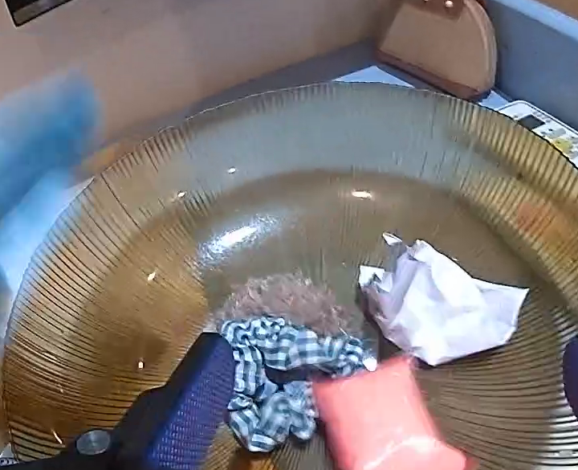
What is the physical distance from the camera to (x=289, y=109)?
0.997 ft

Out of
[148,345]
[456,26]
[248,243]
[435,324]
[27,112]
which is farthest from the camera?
[27,112]

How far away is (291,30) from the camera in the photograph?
43.5 centimetres

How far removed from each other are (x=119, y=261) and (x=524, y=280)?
22.0 cm

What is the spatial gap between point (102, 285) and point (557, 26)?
328 mm

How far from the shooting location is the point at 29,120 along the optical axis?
0.403 meters

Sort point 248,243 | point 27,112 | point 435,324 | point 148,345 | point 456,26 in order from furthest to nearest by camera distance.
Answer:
point 27,112, point 456,26, point 248,243, point 148,345, point 435,324

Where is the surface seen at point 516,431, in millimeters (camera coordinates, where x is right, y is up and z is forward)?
(93, -86, 184)

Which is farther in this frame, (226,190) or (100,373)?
(226,190)

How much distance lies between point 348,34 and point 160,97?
190 mm

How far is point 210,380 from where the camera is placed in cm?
10.4

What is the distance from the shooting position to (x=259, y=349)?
0.217 m

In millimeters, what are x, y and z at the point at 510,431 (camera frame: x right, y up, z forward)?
(91, -86, 185)

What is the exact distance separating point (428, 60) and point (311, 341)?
0.854 feet

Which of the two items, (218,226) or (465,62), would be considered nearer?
(218,226)

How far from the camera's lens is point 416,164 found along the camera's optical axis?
11.32 inches

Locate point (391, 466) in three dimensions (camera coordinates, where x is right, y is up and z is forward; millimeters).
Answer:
(34, -86, 167)

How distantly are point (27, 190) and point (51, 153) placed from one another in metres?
0.041

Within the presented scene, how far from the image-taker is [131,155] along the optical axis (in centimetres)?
27.5

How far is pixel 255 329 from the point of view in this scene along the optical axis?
222 millimetres

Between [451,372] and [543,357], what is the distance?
44mm

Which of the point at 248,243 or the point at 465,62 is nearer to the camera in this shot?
the point at 248,243

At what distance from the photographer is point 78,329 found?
23.8 cm
